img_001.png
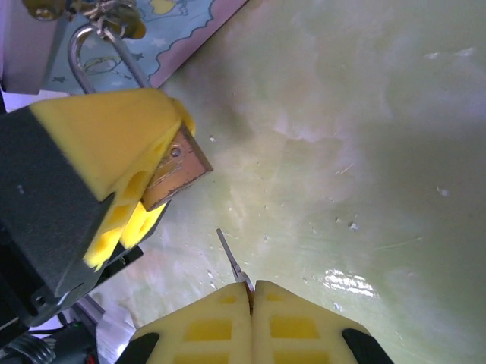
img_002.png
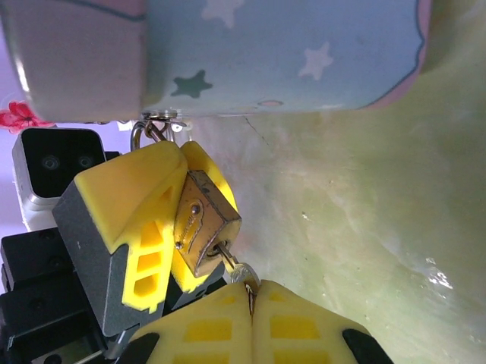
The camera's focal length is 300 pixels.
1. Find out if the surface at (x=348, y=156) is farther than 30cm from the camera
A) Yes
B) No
B
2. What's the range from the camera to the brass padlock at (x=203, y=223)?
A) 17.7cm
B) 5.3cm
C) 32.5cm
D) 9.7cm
D
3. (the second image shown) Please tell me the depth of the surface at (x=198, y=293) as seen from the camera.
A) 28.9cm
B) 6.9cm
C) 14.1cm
C
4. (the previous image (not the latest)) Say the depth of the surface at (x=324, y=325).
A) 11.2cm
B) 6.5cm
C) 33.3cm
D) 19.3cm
B
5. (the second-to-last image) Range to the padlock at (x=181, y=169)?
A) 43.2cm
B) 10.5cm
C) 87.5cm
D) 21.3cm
B
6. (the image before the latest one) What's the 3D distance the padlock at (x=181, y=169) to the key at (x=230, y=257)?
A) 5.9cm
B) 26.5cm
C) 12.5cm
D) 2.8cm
A
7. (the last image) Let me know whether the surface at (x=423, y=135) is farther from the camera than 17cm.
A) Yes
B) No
B
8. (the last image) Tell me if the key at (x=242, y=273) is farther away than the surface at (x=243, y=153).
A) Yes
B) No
B
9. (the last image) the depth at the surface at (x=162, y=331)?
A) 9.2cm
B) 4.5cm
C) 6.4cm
C
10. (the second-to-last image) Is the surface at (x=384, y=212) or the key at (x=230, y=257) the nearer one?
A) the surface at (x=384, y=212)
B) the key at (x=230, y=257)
A
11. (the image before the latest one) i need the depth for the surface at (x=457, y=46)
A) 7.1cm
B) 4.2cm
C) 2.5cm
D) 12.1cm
A
